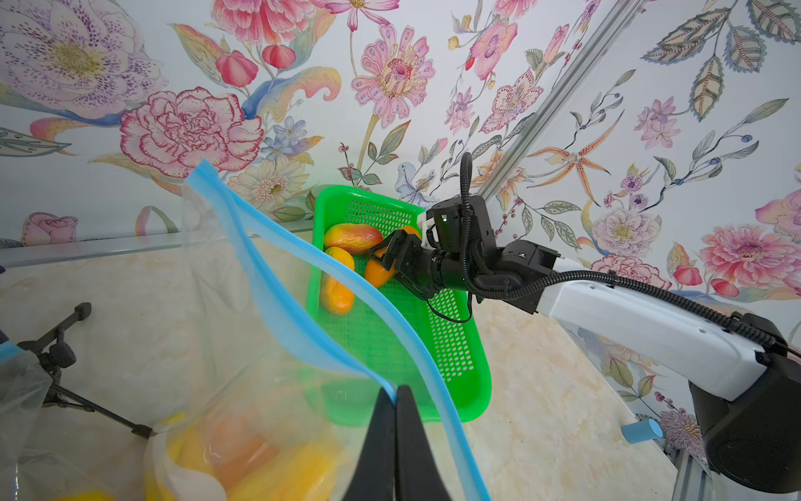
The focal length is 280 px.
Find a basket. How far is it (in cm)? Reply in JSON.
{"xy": [452, 345], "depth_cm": 46.7}
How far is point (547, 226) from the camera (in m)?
0.796
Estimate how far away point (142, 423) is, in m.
0.295
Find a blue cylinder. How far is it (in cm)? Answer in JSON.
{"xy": [643, 430], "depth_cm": 54.5}
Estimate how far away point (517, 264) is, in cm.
33.7
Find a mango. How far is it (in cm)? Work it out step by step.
Location: (357, 239)
Edges: (352, 254), (353, 224)
Size in the image = √((353 − 352)² + (254 − 224)²) = 30 px
True size ≈ 5.0 cm
Distance = focal length × true size / size in the image = 280 × 5.0 / 30 = 46.7 cm
